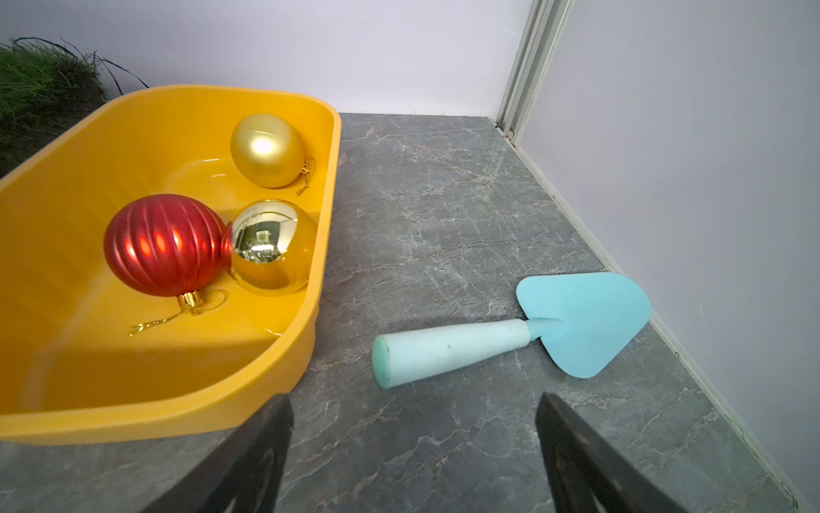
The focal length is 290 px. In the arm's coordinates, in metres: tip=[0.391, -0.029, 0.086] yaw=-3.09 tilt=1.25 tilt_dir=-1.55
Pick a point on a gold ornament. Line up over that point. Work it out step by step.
Gold ornament: at (269, 243)
Spot straight below the gripper: (400, 465)
Gap right in the image ≈ -0.084 m
Gap up in the image ≈ 0.089 m
Image right, in the arm's axes = (cos(yaw), sin(yaw)) = (cos(-3.09), sin(-3.09)) = (-0.999, -0.052)
Image up, in the arm's axes = (-sin(yaw), cos(yaw)) = (0.052, -0.999)
Move = gap right × image right + gap up × image up = -0.084 × (-0.999, -0.052) + 0.089 × (0.052, -0.999) = (0.089, -0.085) m
New position = tip + move = (0.391, -0.029) + (0.089, -0.085) = (0.480, -0.114) m
Length of the move = √(0.089² + (-0.085)²) = 0.123 m
Already lined up (within 0.02 m)? 0.123 ≥ 0.02, so no
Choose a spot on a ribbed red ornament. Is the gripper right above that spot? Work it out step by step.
Ribbed red ornament: at (163, 234)
Spot straight below the gripper: (400, 465)
Gap right in the image ≈ -0.139 m
Gap up in the image ≈ 0.084 m
Image right, in the arm's axes = (cos(yaw), sin(yaw)) = (cos(-3.09), sin(-3.09)) = (-0.999, -0.052)
Image up, in the arm's axes = (-sin(yaw), cos(yaw)) = (0.052, -0.999)
Move = gap right × image right + gap up × image up = -0.139 × (-0.999, -0.052) + 0.084 × (0.052, -0.999) = (0.143, -0.077) m
New position = tip + move = (0.391, -0.029) + (0.143, -0.077) = (0.534, -0.106) m
Length of the move = √(0.143² + (-0.077)²) = 0.162 m
Lined up (within 0.02 m)? 0.162 ≥ 0.02, so no
